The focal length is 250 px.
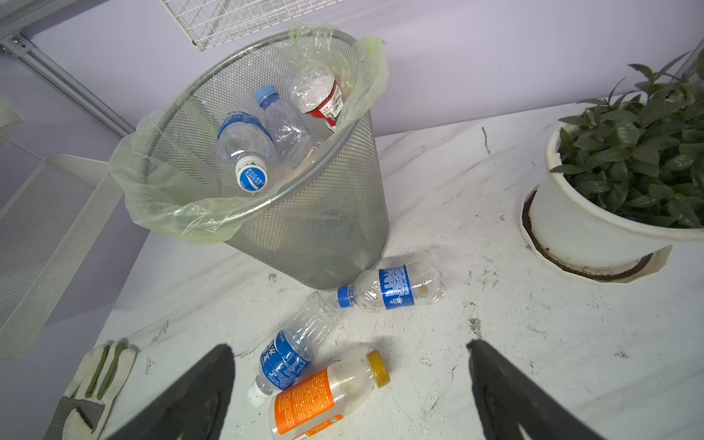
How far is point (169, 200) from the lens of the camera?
0.789ft

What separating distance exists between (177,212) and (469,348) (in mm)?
376

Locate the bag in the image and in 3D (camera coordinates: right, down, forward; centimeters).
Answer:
(160, 191), at (-18.7, -2.0, 24.6)

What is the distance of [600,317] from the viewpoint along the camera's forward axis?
1.033 feet

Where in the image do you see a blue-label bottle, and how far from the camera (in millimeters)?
(395, 292), 348 millimeters

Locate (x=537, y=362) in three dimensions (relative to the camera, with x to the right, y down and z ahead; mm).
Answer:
(240, 177, 312)

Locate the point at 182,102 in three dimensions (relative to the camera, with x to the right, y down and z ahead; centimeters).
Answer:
(-21.1, -13.2, 31.4)

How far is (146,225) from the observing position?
196mm

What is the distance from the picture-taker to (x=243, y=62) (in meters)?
0.34

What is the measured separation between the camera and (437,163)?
0.50 m

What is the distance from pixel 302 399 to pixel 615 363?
0.38 metres

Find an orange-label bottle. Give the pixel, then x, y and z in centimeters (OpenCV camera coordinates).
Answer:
(316, 396), at (-4.0, 21.7, 31.1)

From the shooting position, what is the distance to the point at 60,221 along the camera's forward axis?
48.4cm

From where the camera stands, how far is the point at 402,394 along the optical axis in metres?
0.34

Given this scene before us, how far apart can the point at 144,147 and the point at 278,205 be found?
0.20 m

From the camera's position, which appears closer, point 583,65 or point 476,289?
point 476,289

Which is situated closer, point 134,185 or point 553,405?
point 553,405

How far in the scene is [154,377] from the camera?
1.489 ft

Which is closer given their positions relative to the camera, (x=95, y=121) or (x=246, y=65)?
(x=246, y=65)

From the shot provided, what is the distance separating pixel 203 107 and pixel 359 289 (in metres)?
0.32
